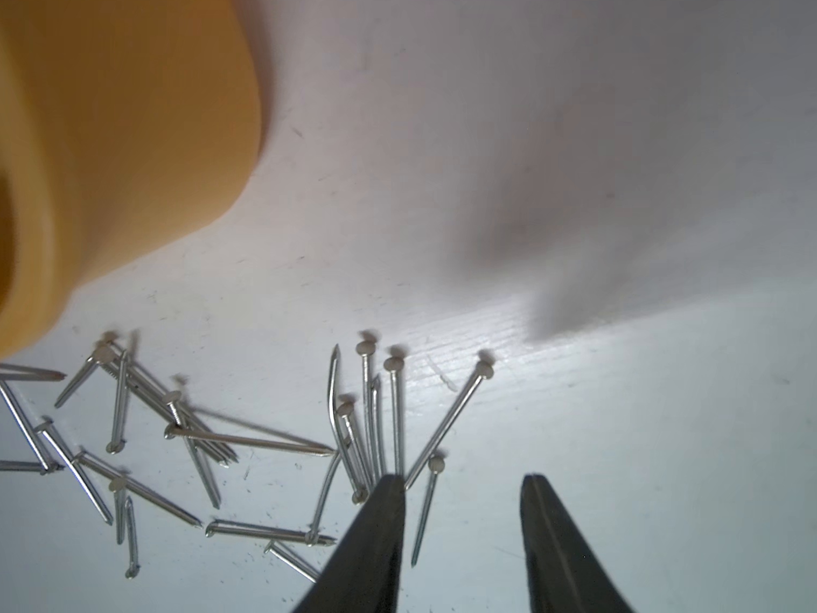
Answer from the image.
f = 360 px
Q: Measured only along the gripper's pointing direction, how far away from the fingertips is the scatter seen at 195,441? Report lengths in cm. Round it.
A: 6 cm
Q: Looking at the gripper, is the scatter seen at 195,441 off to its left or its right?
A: left
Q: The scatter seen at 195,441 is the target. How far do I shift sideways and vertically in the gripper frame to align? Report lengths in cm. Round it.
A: 13 cm left / 5 cm down
